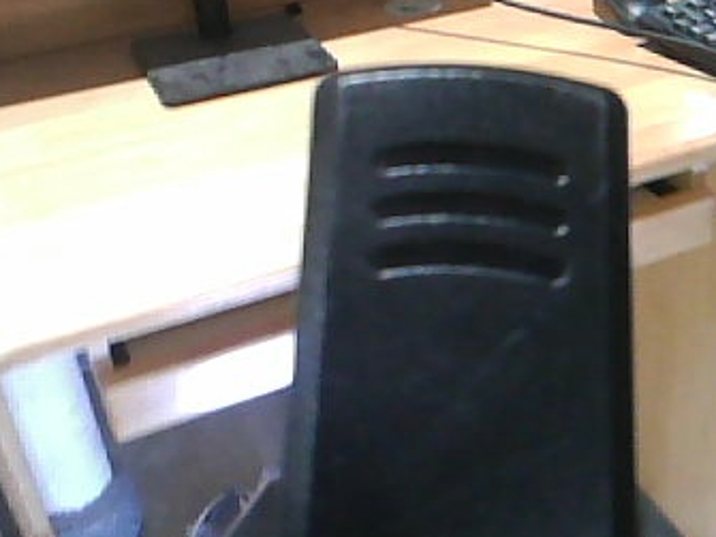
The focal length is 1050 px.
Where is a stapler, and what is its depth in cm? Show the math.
Position in the image: (462, 351)
Edges: (287, 454), (631, 454)
Size in the image = 631 - 287 = 344 px
Physical size ~ 3.2 cm
Depth = focal length * physical size / size in the image = 1050 * 3.2 / 344 = 9.8 cm
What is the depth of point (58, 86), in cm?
103.9
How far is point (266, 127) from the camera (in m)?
0.932
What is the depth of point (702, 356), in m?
1.101
